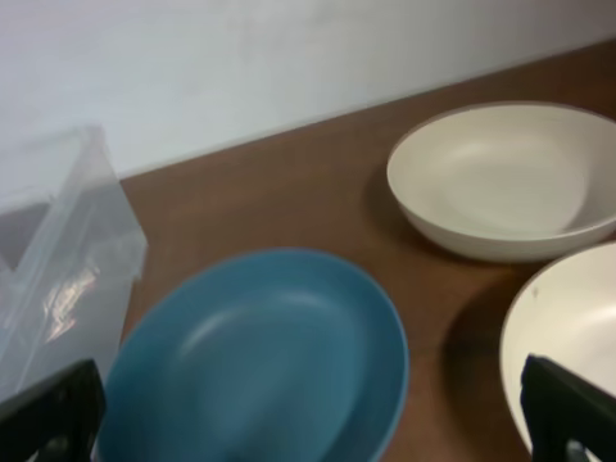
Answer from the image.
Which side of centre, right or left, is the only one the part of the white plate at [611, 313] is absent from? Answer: left
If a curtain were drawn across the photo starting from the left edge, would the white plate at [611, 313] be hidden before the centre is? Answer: no
